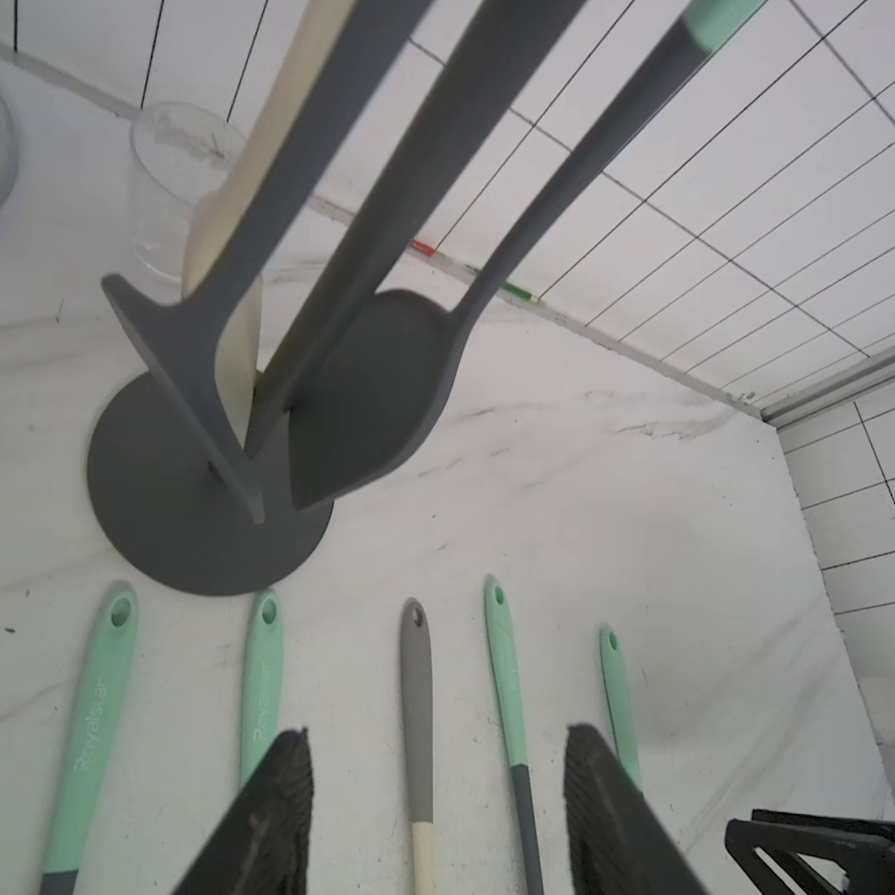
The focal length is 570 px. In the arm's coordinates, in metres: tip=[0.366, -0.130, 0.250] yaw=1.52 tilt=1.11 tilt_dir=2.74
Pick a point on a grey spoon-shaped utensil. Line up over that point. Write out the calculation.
Grey spoon-shaped utensil: pixel (375, 394)
Where the gripper would land: (143, 774)
Offset right in the picture: about 0.031 m
Offset up in the picture: about 0.126 m
Picture right, in the arm's axes = (cos(yaw), sin(yaw)) = (cos(1.52), sin(1.52)) = (0.051, 0.999)
Picture up, in the arm's axes = (-sin(yaw), cos(yaw)) = (-0.999, 0.051)
Move = offset right * picture right + offset up * picture up = 0.031 * (0.051, 0.999) + 0.126 * (-0.999, 0.051) = (-0.124, 0.037) m
Goal = tip + move = (0.366, -0.130) + (-0.124, 0.037) = (0.242, -0.093) m
Length of the move = sqrt((-0.124)^2 + 0.037^2) = 0.129 m
Lined up already (within 0.02 m)? 0.129 >= 0.02, so no
